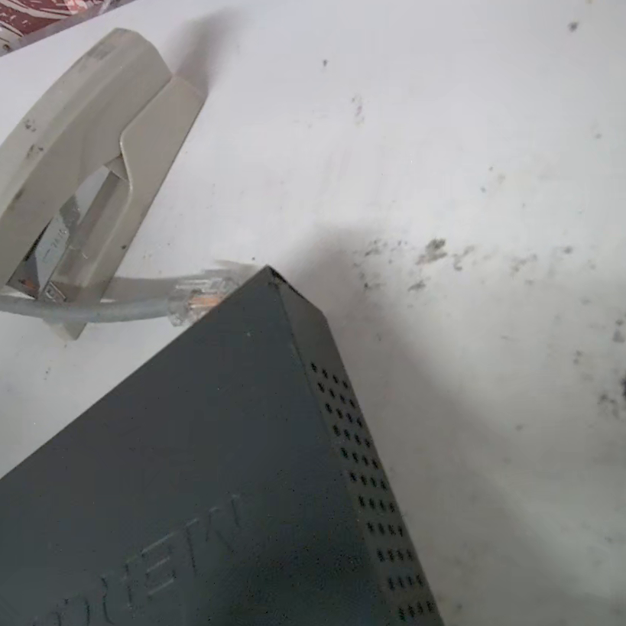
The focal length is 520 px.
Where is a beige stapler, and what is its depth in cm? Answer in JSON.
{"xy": [43, 244], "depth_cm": 18.5}
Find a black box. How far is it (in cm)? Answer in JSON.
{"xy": [196, 534], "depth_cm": 11.5}
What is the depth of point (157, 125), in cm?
18.7
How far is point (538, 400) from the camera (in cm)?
10.7
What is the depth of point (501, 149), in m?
0.125
